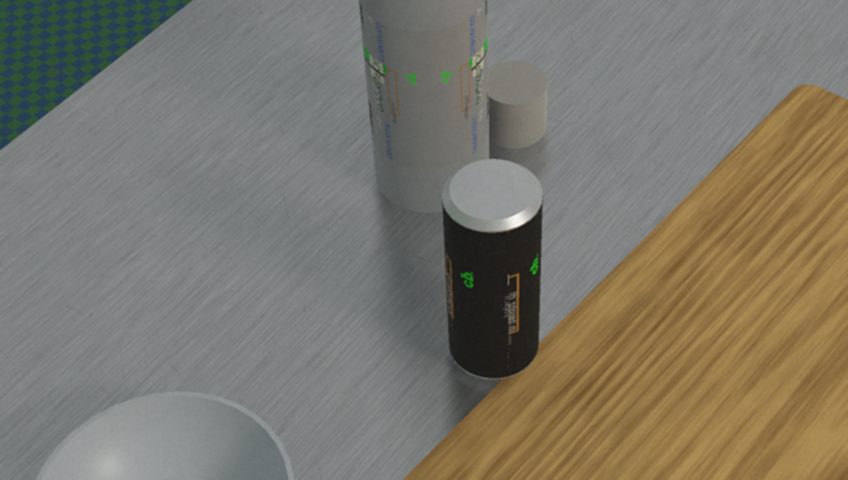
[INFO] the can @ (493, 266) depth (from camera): 29.9 inches
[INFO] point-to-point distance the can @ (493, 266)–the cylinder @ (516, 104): 8.2 inches
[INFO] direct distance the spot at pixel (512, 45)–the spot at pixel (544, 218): 6.8 inches
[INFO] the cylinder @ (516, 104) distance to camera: 37.0 inches
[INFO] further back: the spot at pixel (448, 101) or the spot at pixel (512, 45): the spot at pixel (512, 45)
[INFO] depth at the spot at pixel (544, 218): 36.4 inches
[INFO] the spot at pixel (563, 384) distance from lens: 32.8 inches
